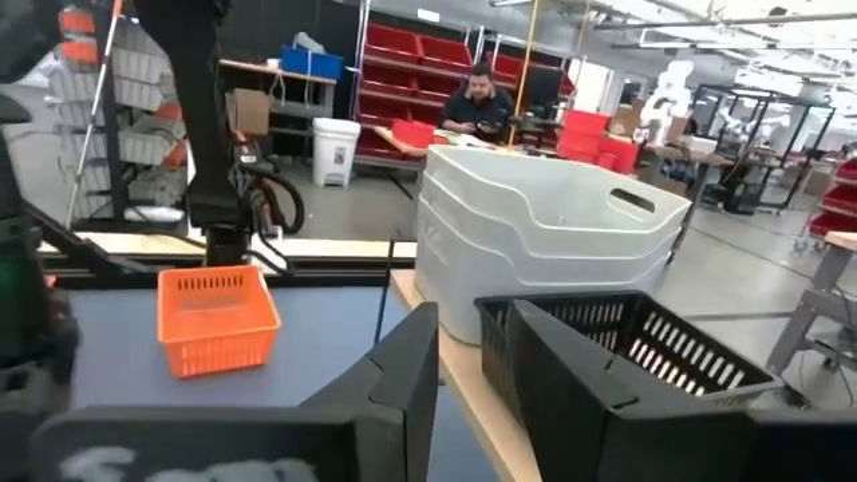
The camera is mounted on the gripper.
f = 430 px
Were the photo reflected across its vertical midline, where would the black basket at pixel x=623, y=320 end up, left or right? Left.
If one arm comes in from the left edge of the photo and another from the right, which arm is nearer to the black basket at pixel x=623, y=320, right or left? Right.
